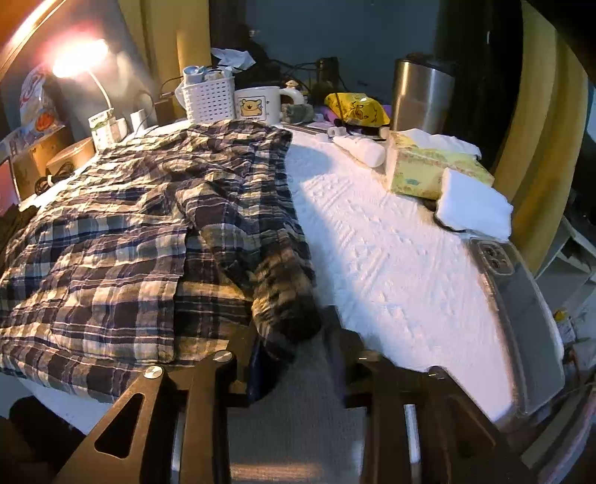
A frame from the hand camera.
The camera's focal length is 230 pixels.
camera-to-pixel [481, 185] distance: 17 cm
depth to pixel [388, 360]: 7 cm
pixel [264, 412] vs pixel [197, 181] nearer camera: pixel [264, 412]
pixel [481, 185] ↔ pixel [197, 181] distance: 27 cm
